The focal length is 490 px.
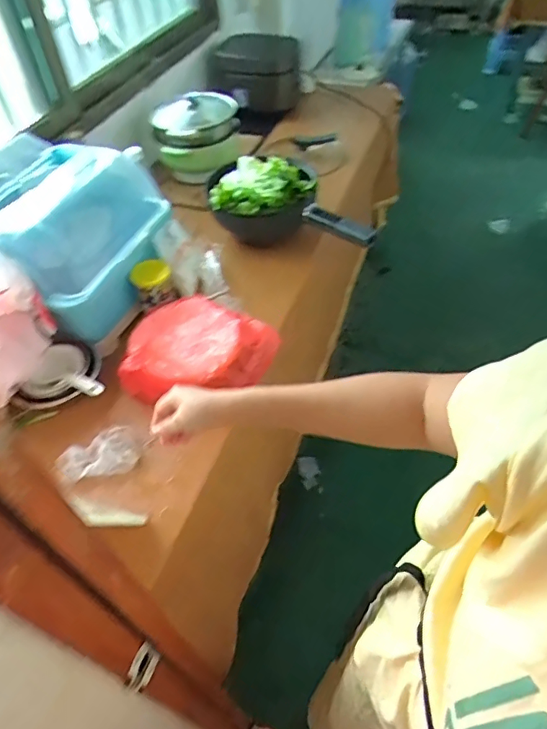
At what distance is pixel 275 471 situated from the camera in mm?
1406

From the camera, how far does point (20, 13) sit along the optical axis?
39.78 inches

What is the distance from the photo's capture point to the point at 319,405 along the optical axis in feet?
1.697

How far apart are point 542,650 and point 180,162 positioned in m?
1.341

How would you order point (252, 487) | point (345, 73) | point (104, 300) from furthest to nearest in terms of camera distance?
1. point (345, 73)
2. point (252, 487)
3. point (104, 300)

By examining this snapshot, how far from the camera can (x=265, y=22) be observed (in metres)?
2.163

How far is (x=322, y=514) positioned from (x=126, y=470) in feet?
3.309

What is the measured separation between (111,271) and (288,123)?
3.907ft

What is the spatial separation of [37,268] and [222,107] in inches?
29.49

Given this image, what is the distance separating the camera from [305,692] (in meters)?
1.628

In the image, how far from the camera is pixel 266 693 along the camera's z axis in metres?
1.619

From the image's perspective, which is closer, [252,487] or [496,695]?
[496,695]

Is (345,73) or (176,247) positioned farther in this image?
(345,73)

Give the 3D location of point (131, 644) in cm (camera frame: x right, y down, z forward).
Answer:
(-12.3, 24.3, 42.5)

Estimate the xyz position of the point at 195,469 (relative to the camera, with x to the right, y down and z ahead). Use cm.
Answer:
(-13.5, 18.2, 85.2)

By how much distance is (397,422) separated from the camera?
0.483 meters

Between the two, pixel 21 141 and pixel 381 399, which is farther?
pixel 21 141

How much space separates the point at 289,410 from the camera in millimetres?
534

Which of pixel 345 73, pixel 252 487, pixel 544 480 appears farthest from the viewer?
pixel 345 73

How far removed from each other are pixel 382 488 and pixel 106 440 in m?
1.049

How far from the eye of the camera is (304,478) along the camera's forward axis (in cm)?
164.3

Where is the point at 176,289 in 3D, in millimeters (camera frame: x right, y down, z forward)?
(-211, -162, 1067)

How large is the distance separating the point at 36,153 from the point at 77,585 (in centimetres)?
97.2
